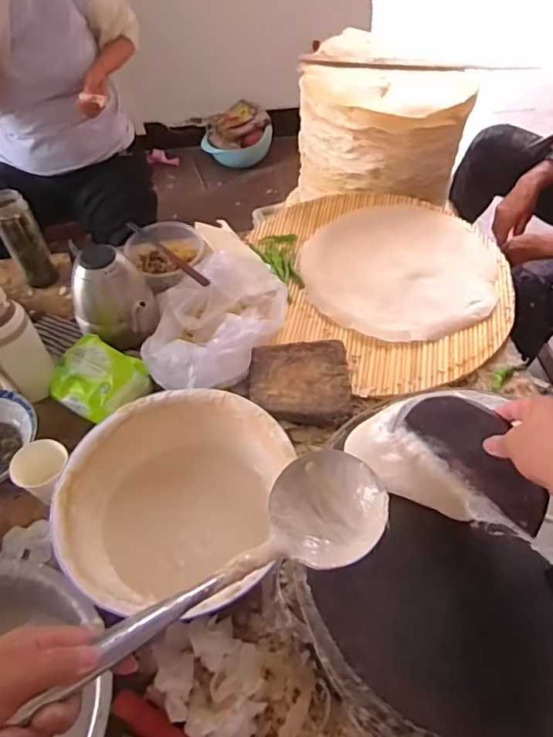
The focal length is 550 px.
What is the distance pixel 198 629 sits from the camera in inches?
23.62

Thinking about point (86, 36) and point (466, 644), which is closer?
point (466, 644)

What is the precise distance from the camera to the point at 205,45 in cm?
195.5

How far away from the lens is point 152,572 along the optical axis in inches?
25.99

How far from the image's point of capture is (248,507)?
2.256 ft

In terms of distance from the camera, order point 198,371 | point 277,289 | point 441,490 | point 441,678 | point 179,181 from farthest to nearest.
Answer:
1. point 179,181
2. point 277,289
3. point 198,371
4. point 441,490
5. point 441,678

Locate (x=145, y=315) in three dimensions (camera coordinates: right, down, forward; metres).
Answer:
(-0.205, -0.083, 0.861)

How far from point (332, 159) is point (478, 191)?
1.357 ft

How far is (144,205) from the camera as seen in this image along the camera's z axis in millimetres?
1377

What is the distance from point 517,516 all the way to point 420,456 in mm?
112

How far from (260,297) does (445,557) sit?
52.4cm

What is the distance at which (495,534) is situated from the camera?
53.3 centimetres

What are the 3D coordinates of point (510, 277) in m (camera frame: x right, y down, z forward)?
(0.394, -0.153, 0.926)

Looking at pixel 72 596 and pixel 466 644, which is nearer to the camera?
pixel 466 644

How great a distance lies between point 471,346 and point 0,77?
3.598 ft

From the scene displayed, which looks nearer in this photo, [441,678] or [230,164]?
[441,678]

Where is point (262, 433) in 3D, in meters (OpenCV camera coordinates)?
(-0.017, 0.082, 0.687)

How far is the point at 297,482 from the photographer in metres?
0.54

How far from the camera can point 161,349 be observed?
0.80 meters

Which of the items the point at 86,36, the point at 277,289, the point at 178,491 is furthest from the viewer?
the point at 86,36

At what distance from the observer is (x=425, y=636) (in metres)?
0.48

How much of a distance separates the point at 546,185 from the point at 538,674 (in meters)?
1.03

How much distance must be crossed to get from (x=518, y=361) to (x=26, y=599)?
28.88 inches
